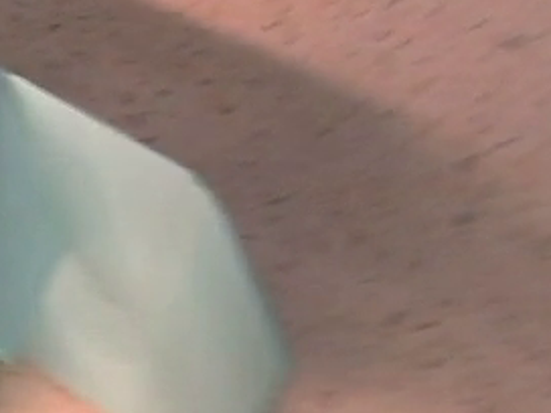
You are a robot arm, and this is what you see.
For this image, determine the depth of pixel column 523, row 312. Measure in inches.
~9.3 inches

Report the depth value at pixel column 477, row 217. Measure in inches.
~9.6 inches

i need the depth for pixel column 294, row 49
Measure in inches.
~10.2 inches

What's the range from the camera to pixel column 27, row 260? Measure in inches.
~6.9 inches

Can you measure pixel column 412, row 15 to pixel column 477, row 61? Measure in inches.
~1.0 inches

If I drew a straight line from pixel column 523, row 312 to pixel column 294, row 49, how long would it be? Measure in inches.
~4.1 inches

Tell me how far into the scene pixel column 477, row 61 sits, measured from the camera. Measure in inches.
~10.2 inches

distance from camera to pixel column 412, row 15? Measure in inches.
~10.4 inches

